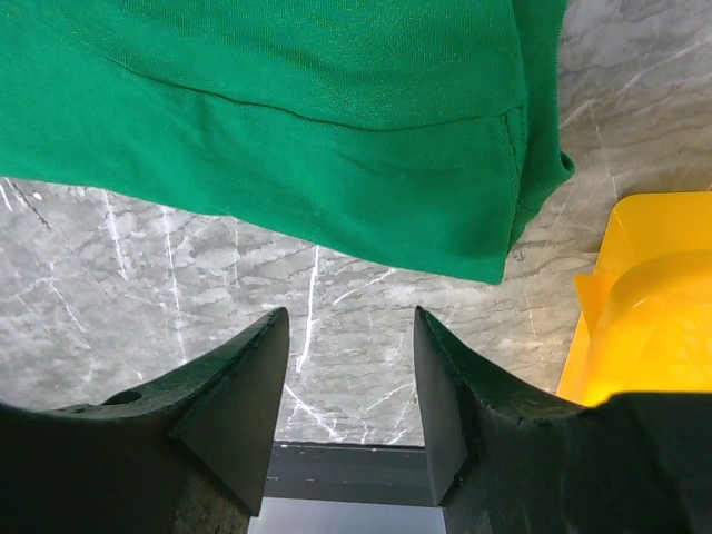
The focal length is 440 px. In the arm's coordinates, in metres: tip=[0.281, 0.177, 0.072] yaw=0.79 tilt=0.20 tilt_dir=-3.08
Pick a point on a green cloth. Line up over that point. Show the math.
Green cloth: at (379, 130)
Going straight down, the gripper lands at: (366, 248)
Offset right in the image: about 0.005 m
Offset up in the image: about 0.053 m
Image right, in the arm's axes = (cos(yaw), sin(yaw)) = (cos(0.79), sin(0.79)) = (0.704, 0.710)
Image up, in the arm's axes = (-sin(yaw), cos(yaw)) = (-0.710, 0.704)
Move = offset right * image right + offset up * image up = 0.005 * (0.704, 0.710) + 0.053 * (-0.710, 0.704) = (-0.034, 0.041) m
Target = tip + move = (0.281, 0.177) + (-0.034, 0.041) = (0.247, 0.218) m
Distance to move = sqrt((-0.034)^2 + 0.041^2) = 0.053 m
Already lined up (within 0.02 m)? 0.053 >= 0.02, so no
